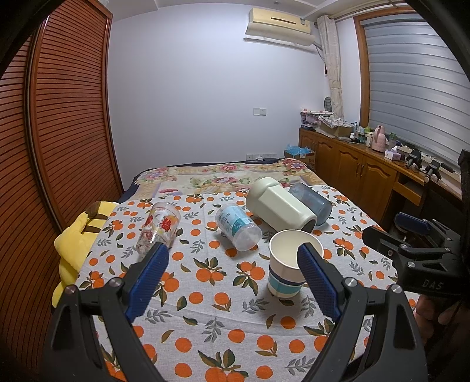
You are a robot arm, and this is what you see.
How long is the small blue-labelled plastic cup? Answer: 9.3 centimeters
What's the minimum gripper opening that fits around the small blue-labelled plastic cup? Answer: 5.2 centimeters
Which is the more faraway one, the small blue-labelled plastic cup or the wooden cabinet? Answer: the wooden cabinet
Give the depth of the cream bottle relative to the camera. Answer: 32.2 centimeters
